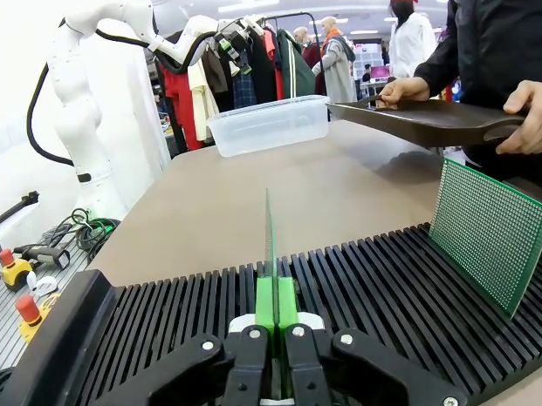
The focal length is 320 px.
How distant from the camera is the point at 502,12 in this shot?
38.2 cm

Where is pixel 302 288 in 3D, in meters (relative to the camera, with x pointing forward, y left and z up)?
(0.232, -0.024, -0.065)

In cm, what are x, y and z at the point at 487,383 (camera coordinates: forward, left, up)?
(11.8, -11.4, -9.5)

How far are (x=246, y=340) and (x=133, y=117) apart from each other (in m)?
1.951

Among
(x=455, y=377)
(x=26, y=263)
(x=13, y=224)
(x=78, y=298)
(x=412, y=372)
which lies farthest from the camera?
(x=13, y=224)

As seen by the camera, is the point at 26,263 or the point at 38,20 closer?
the point at 26,263

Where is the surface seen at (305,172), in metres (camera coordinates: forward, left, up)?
(0.549, -0.061, 0.054)

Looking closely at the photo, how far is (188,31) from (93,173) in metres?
0.526

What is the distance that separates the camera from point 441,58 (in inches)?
24.10

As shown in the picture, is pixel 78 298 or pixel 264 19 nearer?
pixel 78 298

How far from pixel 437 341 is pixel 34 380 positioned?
25.0 cm

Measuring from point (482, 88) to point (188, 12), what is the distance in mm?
4979

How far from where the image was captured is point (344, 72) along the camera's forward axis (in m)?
3.036

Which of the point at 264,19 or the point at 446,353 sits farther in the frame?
the point at 264,19

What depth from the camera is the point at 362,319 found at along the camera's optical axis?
19.0 cm

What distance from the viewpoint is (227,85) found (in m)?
1.864

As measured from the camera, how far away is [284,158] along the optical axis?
0.679 m

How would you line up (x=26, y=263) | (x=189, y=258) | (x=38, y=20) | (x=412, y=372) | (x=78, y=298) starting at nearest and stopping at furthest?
1. (x=412, y=372)
2. (x=78, y=298)
3. (x=189, y=258)
4. (x=26, y=263)
5. (x=38, y=20)

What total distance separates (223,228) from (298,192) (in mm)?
131

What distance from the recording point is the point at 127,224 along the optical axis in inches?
18.95

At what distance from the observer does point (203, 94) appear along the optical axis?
1.882 meters

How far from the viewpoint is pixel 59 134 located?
0.733m

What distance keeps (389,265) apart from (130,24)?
979 millimetres
